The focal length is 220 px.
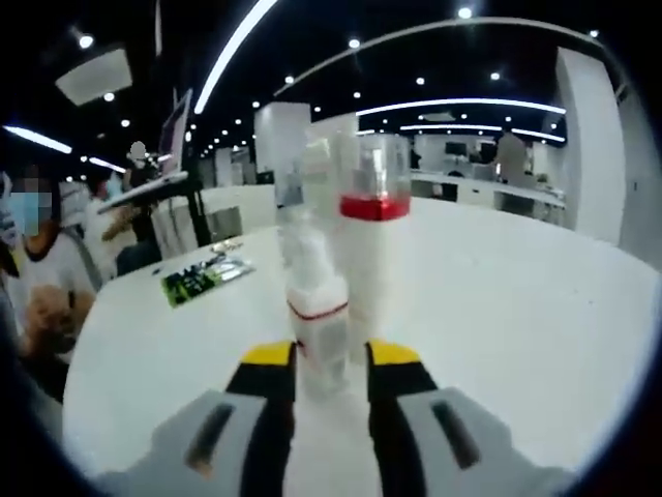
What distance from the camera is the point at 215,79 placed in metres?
2.10

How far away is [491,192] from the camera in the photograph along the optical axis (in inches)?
60.55

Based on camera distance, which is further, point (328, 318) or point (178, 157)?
point (178, 157)

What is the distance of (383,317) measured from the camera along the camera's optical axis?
13.6 centimetres

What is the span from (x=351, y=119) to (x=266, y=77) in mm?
4243

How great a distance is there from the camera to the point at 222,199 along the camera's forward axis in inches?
66.02

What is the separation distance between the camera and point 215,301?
249 mm

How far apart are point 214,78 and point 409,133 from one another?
15.994 ft

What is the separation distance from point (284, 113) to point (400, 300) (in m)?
4.81

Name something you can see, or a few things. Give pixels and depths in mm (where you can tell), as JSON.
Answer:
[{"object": "red band", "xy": [322, 315]}, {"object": "taller pale bottle", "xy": [329, 166], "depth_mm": 143}]

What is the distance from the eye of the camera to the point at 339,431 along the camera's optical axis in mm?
101

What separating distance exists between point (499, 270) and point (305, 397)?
0.32 meters

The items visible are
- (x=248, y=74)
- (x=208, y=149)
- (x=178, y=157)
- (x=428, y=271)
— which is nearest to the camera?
(x=428, y=271)

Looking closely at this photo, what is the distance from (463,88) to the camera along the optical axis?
2.76 meters

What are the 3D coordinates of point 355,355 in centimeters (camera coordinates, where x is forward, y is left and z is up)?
(15.1, -1.8, -8.3)

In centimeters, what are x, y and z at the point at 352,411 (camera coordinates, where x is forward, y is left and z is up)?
(11.6, -1.4, -11.2)

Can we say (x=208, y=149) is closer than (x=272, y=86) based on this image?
No

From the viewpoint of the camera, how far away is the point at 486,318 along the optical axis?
180 mm
